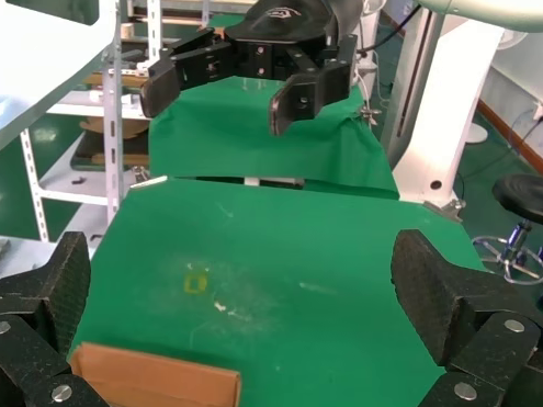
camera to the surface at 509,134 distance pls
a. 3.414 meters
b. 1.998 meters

a. 3.414 meters

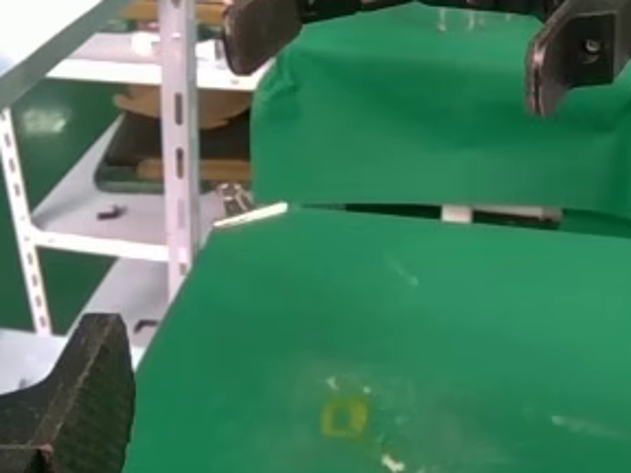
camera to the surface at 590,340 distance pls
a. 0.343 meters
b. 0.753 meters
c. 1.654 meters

b. 0.753 meters

